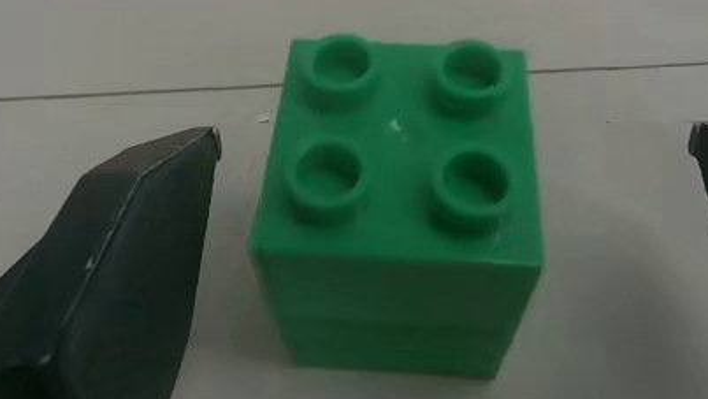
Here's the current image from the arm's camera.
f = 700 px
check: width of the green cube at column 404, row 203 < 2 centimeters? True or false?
false

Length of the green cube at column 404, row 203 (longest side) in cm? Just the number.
4.6

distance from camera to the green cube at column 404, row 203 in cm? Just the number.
7.9

